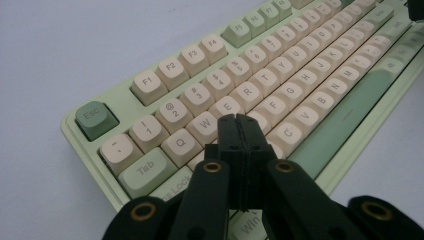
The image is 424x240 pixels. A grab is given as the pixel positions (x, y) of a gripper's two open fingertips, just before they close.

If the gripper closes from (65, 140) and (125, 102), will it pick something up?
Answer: Yes

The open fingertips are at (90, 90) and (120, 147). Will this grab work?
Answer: No

